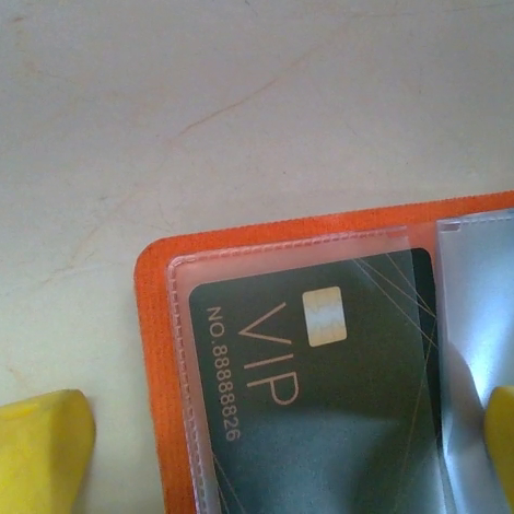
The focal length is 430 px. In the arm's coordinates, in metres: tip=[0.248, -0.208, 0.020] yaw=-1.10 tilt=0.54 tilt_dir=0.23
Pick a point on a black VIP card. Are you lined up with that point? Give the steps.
Black VIP card: at (311, 360)
Where the gripper would land: (285, 410)
Gap right in the image ≈ 0.004 m
Gap up in the image ≈ 0.012 m
Image right, in the arm's axes = (cos(yaw), sin(yaw)) = (cos(-1.10), sin(-1.10)) = (0.454, -0.891)
Image up, in the arm's axes = (-sin(yaw), cos(yaw)) = (0.891, 0.454)
Move = gap right * image right + gap up * image up = 0.004 * (0.454, -0.891) + 0.012 * (0.891, 0.454) = (0.013, 0.002) m
New position = tip + move = (0.248, -0.208) + (0.013, 0.002) = (0.261, -0.206) m
Length of the move = sqrt(0.013^2 + 0.002^2) = 0.013 m
Lined up (within 0.02 m)? 0.013 < 0.02, so yes
